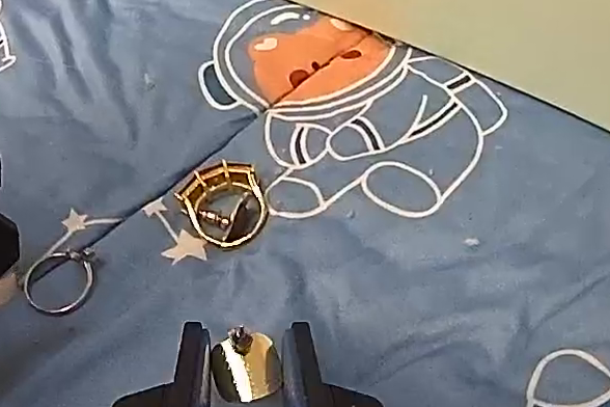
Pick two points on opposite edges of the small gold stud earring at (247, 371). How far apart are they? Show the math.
Actual size ≈ 1.5 cm
Endpoints: (233, 329), (257, 401)
Size in the image = sqrt((257 - 233)^2 + (401 - 329)^2) = 76 px
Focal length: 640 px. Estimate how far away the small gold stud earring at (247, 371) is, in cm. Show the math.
Distance from the camera = focal length * actual size / size in the image = 640 * 1.5 / 76 = 12.6 cm
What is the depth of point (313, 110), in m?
0.192
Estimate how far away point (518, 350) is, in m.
0.131
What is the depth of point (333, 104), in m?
0.192
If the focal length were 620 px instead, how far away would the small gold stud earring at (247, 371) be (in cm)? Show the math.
Distance from the camera = focal length * actual size / size in the image = 620 * 1.5 / 76 = 12.2 cm
